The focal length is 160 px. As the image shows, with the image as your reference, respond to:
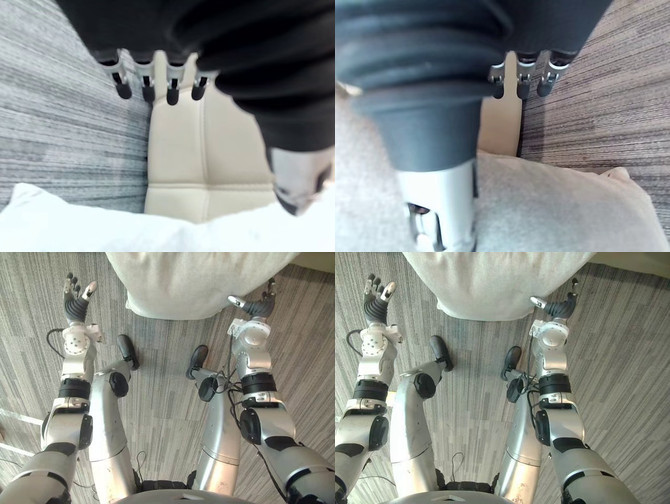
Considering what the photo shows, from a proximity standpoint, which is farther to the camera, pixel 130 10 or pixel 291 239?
pixel 291 239

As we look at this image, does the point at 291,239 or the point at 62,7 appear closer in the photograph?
the point at 62,7

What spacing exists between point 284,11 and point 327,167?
0.092m

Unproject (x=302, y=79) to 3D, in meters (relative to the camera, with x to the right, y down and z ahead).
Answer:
(0.054, -0.018, 0.063)

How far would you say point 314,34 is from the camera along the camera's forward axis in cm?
5.4

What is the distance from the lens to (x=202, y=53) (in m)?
0.065

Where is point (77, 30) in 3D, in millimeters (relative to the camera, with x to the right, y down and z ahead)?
(-36, -38, 66)

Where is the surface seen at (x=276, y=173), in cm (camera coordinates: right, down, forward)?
(7.5, 3.3, 10.8)

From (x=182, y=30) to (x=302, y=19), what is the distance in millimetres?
39

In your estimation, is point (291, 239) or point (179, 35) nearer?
point (179, 35)

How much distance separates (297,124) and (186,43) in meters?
0.065

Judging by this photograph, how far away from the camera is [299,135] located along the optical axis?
80mm

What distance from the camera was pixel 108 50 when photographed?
0.268ft

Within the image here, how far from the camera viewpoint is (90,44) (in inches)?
3.04

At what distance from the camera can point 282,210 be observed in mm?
141

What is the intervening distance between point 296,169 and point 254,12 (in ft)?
0.299

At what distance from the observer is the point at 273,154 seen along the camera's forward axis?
0.099 meters

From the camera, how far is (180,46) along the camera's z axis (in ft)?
0.218

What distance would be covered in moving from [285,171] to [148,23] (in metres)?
0.115

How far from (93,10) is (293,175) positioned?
0.132 meters

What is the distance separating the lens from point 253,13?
0.056m
